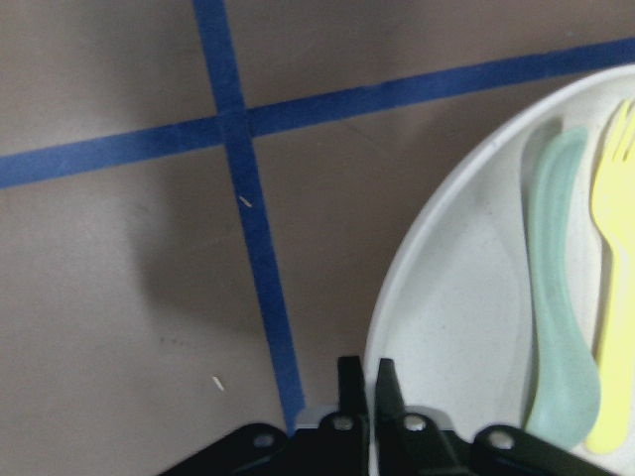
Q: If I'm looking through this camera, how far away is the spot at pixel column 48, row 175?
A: 158 millimetres
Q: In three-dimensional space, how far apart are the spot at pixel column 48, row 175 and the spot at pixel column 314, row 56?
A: 101 millimetres
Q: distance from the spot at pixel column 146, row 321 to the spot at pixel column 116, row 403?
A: 37 millimetres
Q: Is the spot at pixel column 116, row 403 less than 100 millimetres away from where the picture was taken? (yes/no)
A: no
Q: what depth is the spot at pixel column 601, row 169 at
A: 185 millimetres
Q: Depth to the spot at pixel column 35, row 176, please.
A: 156 millimetres
